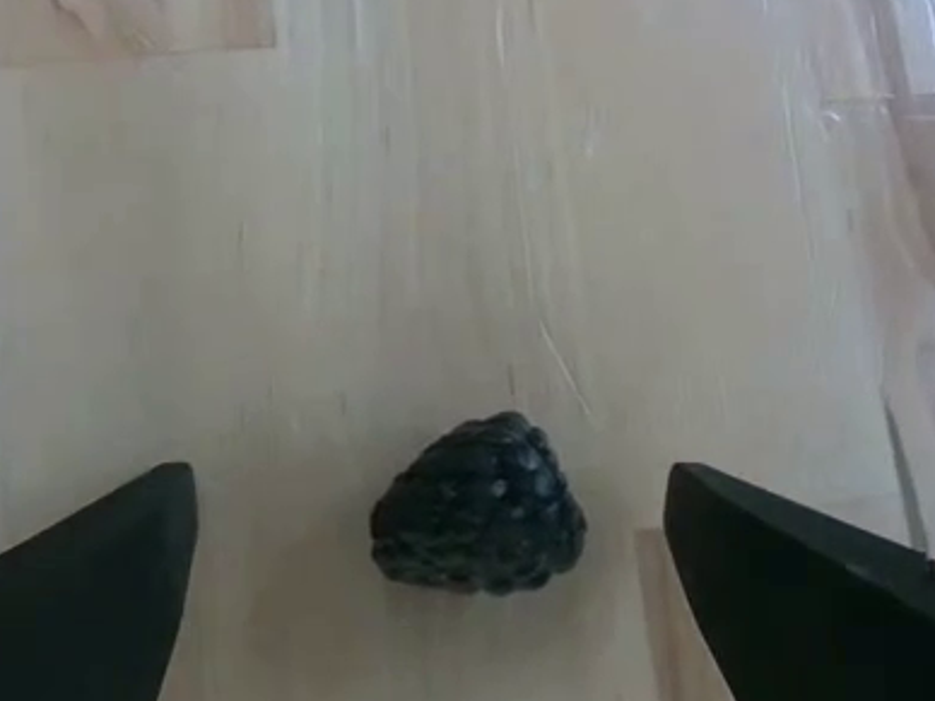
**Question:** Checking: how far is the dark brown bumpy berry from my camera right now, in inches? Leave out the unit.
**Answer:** 3.8

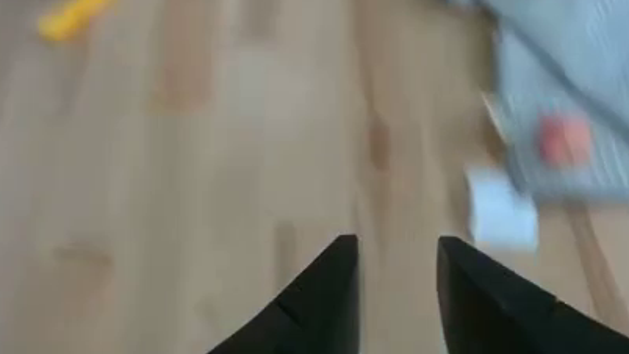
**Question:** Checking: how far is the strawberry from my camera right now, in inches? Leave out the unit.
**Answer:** 11.4

